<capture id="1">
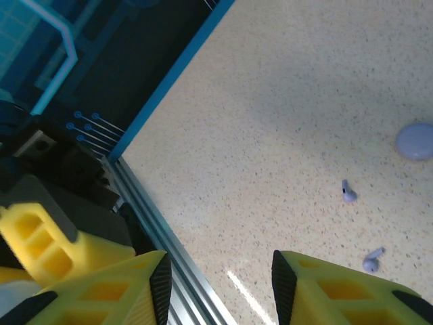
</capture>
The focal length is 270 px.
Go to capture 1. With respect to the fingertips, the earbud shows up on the right side of the frame.
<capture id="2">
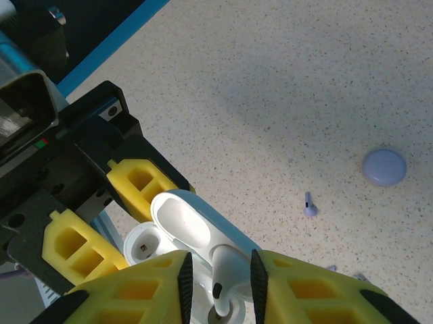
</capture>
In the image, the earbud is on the right.
